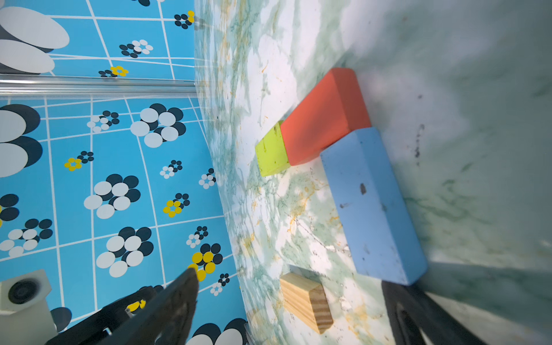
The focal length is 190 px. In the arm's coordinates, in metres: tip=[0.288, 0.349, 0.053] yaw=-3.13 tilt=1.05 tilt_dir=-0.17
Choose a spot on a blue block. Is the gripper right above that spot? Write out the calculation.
Blue block: at (378, 228)
Spot straight below the gripper: (352, 246)
Error right in the image ≈ 0.023 m
Error up in the image ≈ 0.030 m
Image right, in the arm's axes = (cos(yaw), sin(yaw)) = (cos(-3.13), sin(-3.13)) = (-1.000, -0.012)
Image up, in the arm's axes = (-sin(yaw), cos(yaw)) = (0.012, -1.000)
Move = error right × image right + error up × image up = 0.023 × (-1.000, -0.012) + 0.030 × (0.012, -1.000) = (-0.023, -0.030) m
New position = tip + move = (0.288, 0.349) + (-0.023, -0.030) = (0.265, 0.319) m
Length of the move = √((-0.023)² + (-0.030)²) = 0.038 m
Lined up (within 0.02 m)? 0.038 ≥ 0.02, so no
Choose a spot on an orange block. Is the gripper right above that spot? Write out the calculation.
Orange block: at (330, 113)
Spot straight below the gripper: (352, 246)
Error right in the image ≈ -0.008 m
Error up in the image ≈ 0.073 m
Image right, in the arm's axes = (cos(yaw), sin(yaw)) = (cos(-3.13), sin(-3.13)) = (-1.000, -0.012)
Image up, in the arm's axes = (-sin(yaw), cos(yaw)) = (0.012, -1.000)
Move = error right × image right + error up × image up = -0.008 × (-1.000, -0.012) + 0.073 × (0.012, -1.000) = (0.009, -0.073) m
New position = tip + move = (0.288, 0.349) + (0.009, -0.073) = (0.297, 0.276) m
Length of the move = √(0.009² + (-0.073)²) = 0.074 m
Lined up (within 0.02 m)? 0.074 ≥ 0.02, so no
